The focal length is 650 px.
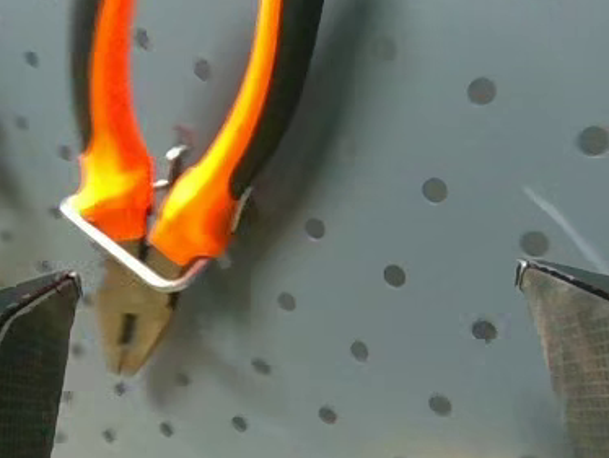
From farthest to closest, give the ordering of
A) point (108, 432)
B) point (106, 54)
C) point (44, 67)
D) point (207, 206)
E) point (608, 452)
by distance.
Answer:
point (108, 432)
point (44, 67)
point (207, 206)
point (106, 54)
point (608, 452)

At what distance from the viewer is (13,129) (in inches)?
8.66

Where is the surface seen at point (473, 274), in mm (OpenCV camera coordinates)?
(39, 11, 152)

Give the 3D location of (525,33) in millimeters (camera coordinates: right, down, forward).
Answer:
(45, -40, 136)

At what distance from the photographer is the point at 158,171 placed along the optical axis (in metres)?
0.19

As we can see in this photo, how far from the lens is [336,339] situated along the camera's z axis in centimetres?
17.5

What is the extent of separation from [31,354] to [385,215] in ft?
0.32

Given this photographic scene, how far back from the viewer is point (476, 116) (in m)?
0.14

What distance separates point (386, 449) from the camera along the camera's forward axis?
176 millimetres

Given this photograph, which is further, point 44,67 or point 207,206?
point 44,67

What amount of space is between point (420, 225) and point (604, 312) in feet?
0.23

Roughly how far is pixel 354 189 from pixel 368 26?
3.9 centimetres

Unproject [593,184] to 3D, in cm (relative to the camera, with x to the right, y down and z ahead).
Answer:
(5.9, -0.9, 13.6)

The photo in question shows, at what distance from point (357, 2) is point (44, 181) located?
129 mm

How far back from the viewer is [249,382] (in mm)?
194

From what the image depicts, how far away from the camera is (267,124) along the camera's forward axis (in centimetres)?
14.6

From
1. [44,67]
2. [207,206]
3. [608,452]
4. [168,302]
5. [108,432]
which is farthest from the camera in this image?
[108,432]

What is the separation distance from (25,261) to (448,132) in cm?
16.7

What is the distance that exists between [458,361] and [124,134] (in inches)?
3.85

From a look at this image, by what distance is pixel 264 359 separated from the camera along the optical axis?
18.9cm

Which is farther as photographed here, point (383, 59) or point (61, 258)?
point (61, 258)

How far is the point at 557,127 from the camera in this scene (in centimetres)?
13.7
